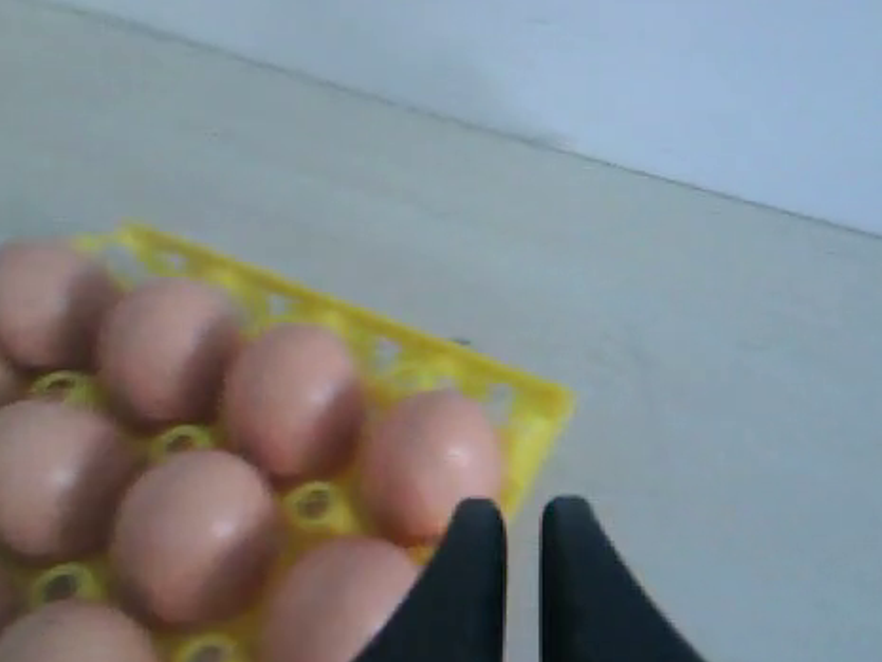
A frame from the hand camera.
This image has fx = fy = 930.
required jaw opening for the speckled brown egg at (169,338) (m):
0.042
